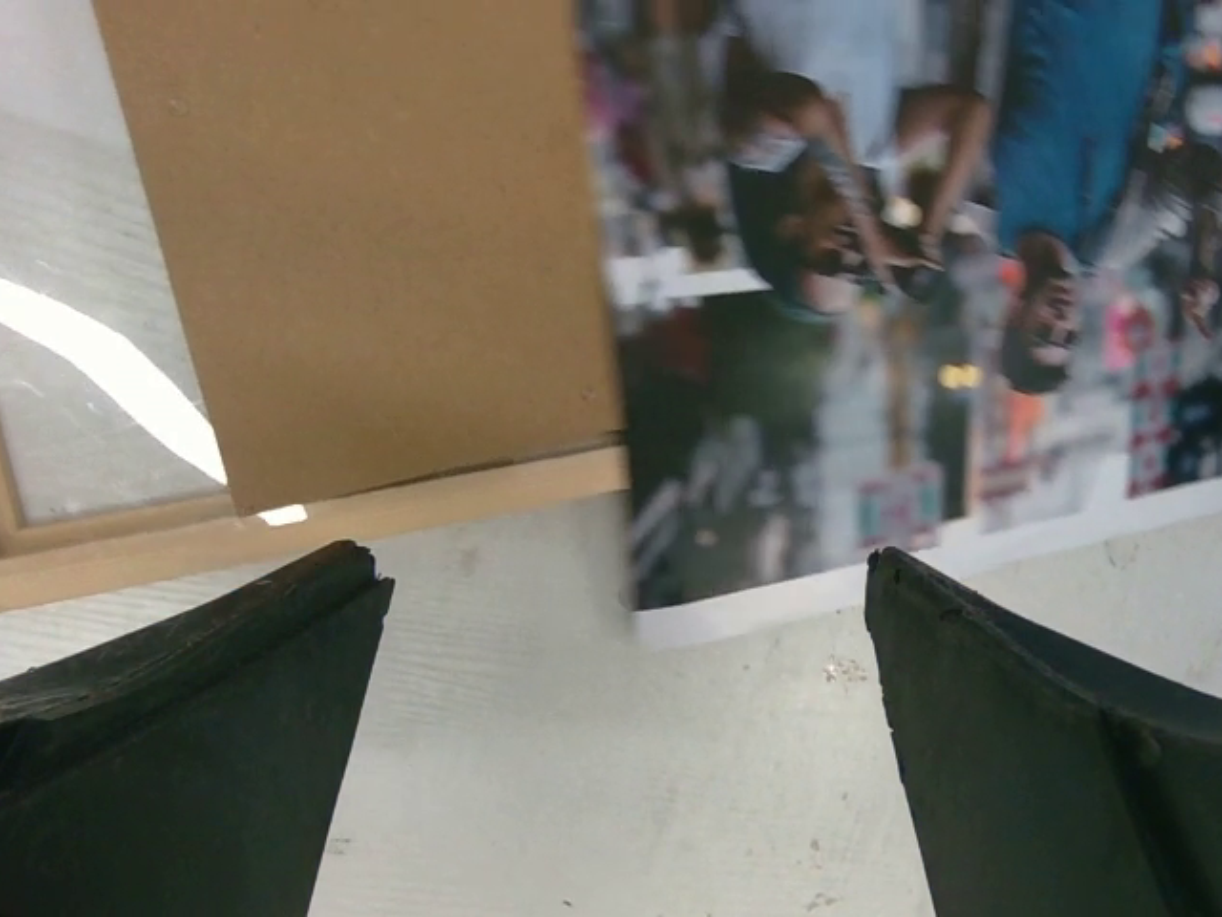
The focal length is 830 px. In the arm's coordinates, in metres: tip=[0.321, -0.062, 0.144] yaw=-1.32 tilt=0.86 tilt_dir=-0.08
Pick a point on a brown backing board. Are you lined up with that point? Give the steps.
Brown backing board: pixel (356, 132)
Where the gripper would land if it went straight down: (499, 492)
Gap right in the image ≈ -0.040 m
Gap up in the image ≈ 0.104 m
Image right, in the arm's axes = (cos(yaw), sin(yaw)) = (cos(-1.32), sin(-1.32)) = (0.248, -0.969)
Image up, in the arm's axes = (-sin(yaw), cos(yaw)) = (0.969, 0.248)
Move = gap right · image right + gap up · image up = -0.040 · (0.248, -0.969) + 0.104 · (0.969, 0.248) = (0.091, 0.065) m
Goal = tip + move = (0.321, -0.062) + (0.091, 0.065) = (0.412, 0.003) m
Length of the move = √(0.091² + 0.065²) = 0.112 m
Lined up (within 0.02 m)? 0.112 ≥ 0.02, so no
